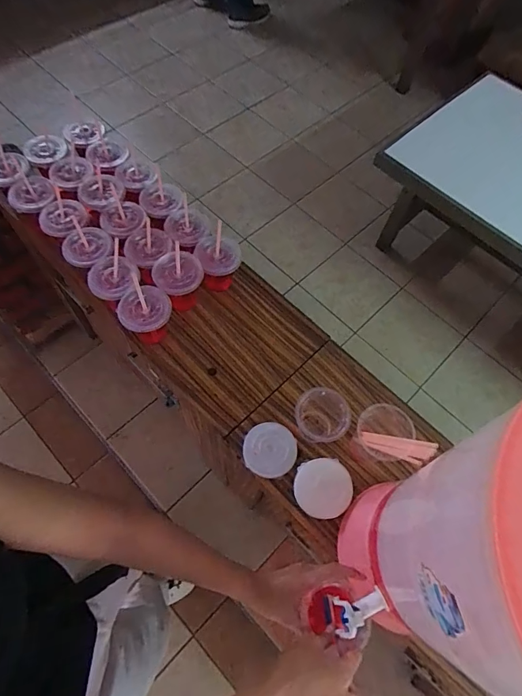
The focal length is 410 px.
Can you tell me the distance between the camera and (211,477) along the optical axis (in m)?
1.21

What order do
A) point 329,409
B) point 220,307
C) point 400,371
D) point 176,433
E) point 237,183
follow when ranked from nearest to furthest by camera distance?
point 329,409 < point 220,307 < point 176,433 < point 400,371 < point 237,183

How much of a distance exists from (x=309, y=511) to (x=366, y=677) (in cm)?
70.7

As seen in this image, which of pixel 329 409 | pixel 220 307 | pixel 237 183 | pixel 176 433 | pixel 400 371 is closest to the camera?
pixel 329 409

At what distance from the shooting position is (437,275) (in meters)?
1.57

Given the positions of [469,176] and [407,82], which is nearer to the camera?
[469,176]

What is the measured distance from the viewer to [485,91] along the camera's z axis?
1.33m

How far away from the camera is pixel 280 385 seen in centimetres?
77.6

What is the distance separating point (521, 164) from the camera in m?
1.42

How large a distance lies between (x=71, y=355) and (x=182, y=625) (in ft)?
2.88

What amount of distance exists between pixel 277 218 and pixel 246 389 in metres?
1.10

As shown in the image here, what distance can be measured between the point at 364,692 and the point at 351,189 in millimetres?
1688

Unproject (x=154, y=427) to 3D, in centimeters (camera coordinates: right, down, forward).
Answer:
(-33.4, 24.8, 128.4)

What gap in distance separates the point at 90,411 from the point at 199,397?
756 millimetres

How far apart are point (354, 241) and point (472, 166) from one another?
1.541 ft

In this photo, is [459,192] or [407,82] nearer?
[459,192]

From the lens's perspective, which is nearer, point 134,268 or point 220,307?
point 134,268

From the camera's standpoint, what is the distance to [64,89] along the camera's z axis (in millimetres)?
1734

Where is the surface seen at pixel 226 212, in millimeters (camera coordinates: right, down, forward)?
(-140, -544, 1646)

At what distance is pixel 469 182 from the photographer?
1.49 metres

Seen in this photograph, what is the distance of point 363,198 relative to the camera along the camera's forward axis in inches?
67.05

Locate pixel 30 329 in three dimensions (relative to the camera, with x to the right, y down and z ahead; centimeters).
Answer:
(-71.2, -5.8, 126.7)

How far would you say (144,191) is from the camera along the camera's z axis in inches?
32.95
